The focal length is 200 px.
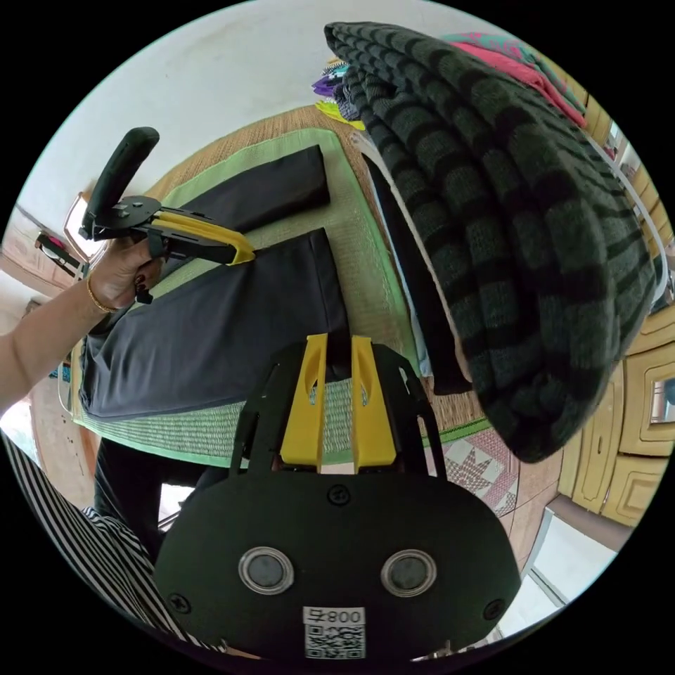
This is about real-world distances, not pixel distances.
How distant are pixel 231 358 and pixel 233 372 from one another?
1.5cm

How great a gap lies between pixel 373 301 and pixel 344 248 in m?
0.079

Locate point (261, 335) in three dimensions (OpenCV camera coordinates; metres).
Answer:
(-0.081, -0.009, 0.198)

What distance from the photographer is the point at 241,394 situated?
0.637ft

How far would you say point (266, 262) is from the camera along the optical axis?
208 millimetres

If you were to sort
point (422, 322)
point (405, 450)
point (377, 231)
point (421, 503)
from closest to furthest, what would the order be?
1. point (421, 503)
2. point (405, 450)
3. point (422, 322)
4. point (377, 231)

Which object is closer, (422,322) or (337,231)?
(422,322)

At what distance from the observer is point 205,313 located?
0.216 meters

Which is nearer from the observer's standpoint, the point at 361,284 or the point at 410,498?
the point at 410,498

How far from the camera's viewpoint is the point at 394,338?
20.1 centimetres

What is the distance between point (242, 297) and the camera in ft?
0.682

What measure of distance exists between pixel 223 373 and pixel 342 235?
0.724 ft

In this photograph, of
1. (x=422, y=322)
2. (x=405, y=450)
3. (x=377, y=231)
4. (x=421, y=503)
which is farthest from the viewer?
(x=377, y=231)

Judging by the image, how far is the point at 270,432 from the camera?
0.066 meters

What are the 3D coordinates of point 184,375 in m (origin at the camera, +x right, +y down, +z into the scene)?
(-0.201, 0.042, 0.209)

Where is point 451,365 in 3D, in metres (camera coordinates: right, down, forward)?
(0.093, 0.018, 0.146)

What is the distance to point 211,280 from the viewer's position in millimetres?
221

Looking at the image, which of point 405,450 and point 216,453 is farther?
point 216,453

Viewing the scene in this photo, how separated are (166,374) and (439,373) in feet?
1.103

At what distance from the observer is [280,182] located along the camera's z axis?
25.6 cm

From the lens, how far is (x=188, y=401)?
204 millimetres

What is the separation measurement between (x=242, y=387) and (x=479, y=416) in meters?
0.265

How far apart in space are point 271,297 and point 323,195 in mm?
175
